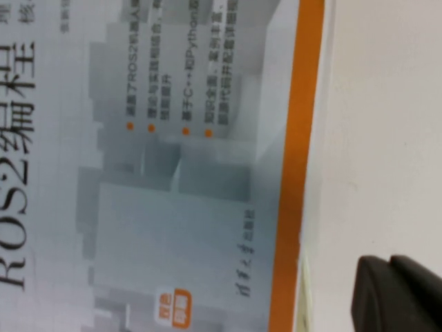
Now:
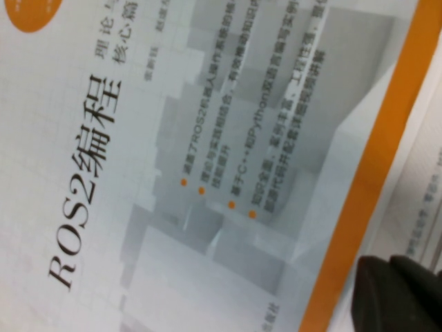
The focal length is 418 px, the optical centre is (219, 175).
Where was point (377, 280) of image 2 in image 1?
on the gripper
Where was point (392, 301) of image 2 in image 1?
on the gripper
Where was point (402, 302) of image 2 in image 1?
on the gripper
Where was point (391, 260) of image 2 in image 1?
on the gripper
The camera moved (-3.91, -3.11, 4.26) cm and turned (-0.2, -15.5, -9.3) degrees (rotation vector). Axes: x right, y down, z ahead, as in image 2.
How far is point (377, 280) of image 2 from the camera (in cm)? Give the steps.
In image 1: it moves with the camera, so can't triangulate
Depth by eye ≈ 10.0 cm
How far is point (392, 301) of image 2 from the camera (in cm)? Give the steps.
In image 1: it moves with the camera, so can't triangulate
Depth by eye ≈ 9.0 cm
